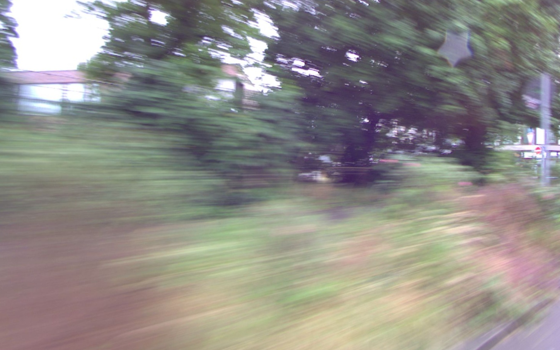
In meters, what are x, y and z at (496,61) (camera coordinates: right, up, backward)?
(5.10, 2.58, -8.74)

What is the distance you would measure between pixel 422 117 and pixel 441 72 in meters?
6.00

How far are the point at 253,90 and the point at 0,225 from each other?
4.45 meters

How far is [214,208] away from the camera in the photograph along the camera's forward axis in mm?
6788

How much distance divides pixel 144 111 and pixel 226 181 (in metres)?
1.80

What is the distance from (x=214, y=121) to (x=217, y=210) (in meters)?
1.50

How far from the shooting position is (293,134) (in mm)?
7654

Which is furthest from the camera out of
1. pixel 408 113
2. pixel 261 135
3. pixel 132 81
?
pixel 408 113

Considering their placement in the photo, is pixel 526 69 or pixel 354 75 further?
pixel 526 69

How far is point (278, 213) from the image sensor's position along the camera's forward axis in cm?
699

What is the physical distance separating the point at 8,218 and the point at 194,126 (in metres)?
2.96

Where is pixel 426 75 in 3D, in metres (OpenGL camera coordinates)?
(2.90, 1.90, -7.41)

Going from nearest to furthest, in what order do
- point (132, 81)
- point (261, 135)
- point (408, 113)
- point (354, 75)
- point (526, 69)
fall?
1. point (132, 81)
2. point (261, 135)
3. point (354, 75)
4. point (526, 69)
5. point (408, 113)

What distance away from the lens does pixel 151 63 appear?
6459 millimetres

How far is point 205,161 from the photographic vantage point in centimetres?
701

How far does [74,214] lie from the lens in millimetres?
5870

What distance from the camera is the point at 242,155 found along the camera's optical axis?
6494 millimetres

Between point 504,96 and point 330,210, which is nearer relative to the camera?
point 330,210

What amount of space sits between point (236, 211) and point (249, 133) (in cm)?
136

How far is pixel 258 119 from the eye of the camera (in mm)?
6505

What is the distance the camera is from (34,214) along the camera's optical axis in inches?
221

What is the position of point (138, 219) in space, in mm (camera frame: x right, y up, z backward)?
(-2239, -675, -6211)

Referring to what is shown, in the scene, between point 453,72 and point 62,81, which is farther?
point 453,72
